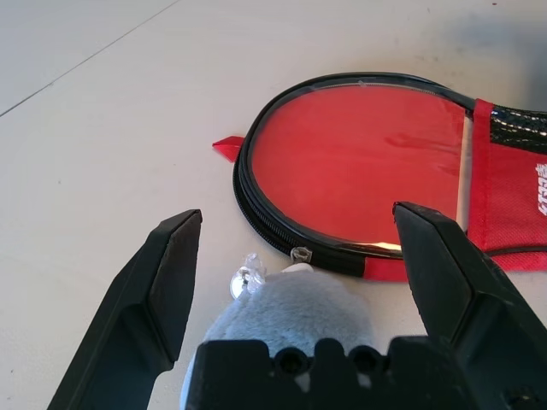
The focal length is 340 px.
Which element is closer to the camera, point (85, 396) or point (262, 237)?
point (85, 396)

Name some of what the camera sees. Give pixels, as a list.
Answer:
- fluffy white pompom (291, 307)

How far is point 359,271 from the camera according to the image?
7.96 inches

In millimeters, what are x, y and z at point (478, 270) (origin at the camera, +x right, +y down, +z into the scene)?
(49, 15, 79)

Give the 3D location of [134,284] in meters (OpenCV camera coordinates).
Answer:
(-0.034, 0.019, 0.082)

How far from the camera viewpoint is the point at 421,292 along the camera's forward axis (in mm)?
100

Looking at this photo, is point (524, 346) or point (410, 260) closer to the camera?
point (524, 346)

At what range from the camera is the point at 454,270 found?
0.271 ft

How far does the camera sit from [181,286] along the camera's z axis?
102mm

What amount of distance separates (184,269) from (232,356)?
0.160 ft

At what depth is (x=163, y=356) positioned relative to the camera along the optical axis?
0.088 meters

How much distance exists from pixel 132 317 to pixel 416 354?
2.40 inches

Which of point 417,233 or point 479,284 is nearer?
point 479,284

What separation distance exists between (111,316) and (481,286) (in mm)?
83

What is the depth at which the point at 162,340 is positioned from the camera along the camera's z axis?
86mm

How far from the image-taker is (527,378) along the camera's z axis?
63 mm

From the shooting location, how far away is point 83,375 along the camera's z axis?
6.3 centimetres

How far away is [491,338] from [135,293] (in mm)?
82
